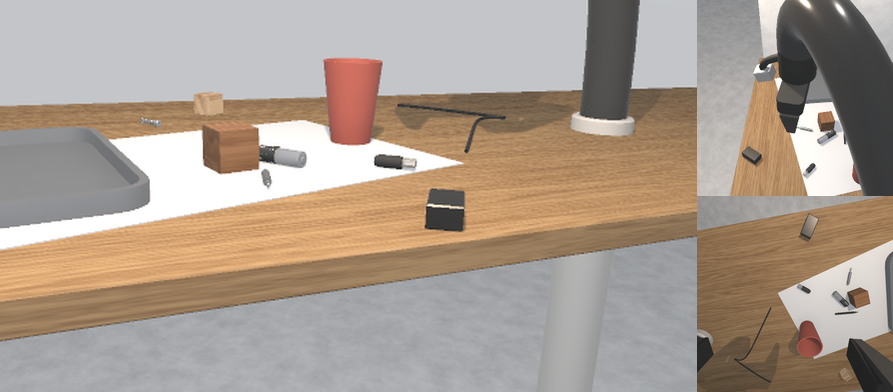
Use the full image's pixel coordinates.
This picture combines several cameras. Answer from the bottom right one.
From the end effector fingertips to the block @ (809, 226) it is 31 centimeters.
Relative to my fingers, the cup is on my right.
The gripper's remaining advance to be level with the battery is 28 centimeters.
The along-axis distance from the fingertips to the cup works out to 24 centimeters.
